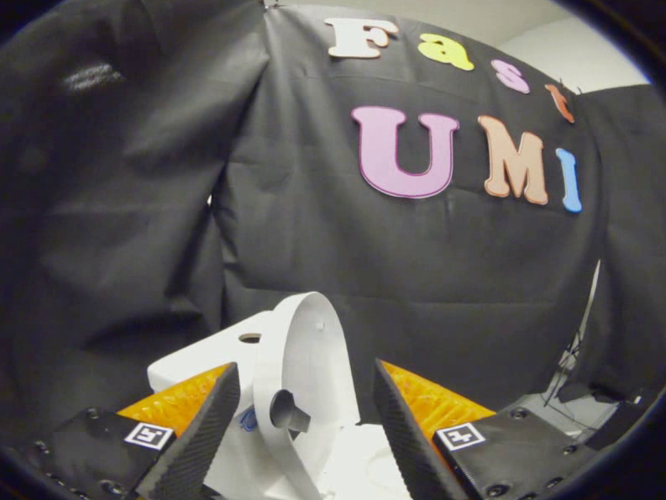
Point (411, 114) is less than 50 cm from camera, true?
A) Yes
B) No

B)

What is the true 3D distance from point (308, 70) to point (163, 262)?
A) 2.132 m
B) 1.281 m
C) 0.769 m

C)

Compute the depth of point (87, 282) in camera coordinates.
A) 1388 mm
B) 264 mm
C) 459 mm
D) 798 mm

B)

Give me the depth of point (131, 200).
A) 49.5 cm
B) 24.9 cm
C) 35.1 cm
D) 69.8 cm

C)

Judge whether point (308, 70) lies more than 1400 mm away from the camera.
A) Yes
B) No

B)

